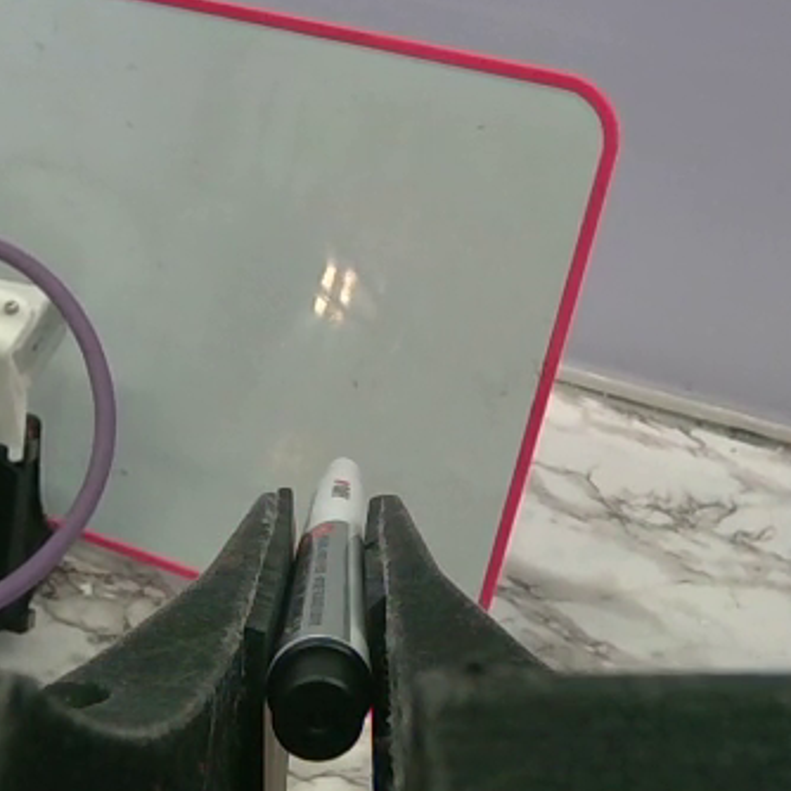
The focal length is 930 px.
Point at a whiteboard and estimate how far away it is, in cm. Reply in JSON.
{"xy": [318, 230], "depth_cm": 40.9}
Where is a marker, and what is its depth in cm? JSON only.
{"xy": [318, 680], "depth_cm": 9.2}
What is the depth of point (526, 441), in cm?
40.6
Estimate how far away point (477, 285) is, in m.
0.39
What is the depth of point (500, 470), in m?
0.41
